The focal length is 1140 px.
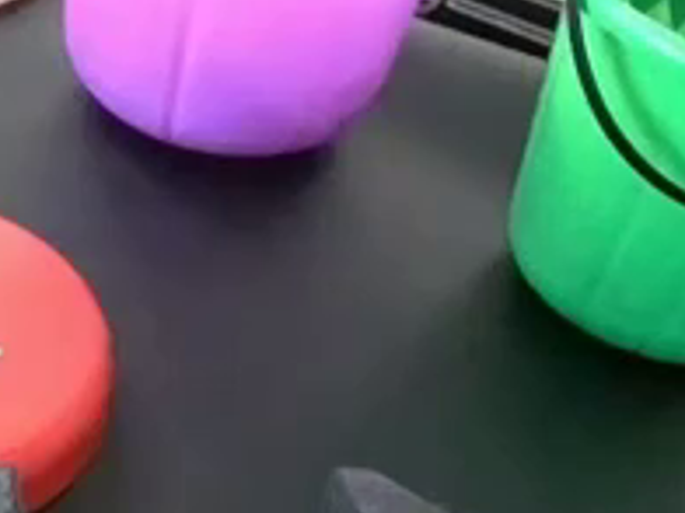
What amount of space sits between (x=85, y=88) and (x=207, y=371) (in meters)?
0.181

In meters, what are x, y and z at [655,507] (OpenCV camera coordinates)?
(0.104, 0.087, 0.418)

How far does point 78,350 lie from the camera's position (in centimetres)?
35.8

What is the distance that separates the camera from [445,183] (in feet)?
1.836

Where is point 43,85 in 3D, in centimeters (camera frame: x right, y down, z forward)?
(-14.5, -8.4, 53.9)

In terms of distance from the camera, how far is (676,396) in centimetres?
47.2

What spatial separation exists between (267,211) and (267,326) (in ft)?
0.256

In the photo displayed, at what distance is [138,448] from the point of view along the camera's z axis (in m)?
0.368

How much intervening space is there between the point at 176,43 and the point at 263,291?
0.110m

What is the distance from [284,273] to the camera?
1.533 feet

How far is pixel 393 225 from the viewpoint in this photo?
1.696 ft

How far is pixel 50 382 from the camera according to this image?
13.51 inches

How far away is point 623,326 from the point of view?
0.465 m

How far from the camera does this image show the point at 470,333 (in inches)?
18.49

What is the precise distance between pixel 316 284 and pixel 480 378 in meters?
0.074

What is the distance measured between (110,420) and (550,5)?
0.461m

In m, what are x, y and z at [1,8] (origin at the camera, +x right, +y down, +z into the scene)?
(-0.182, -0.134, 0.593)
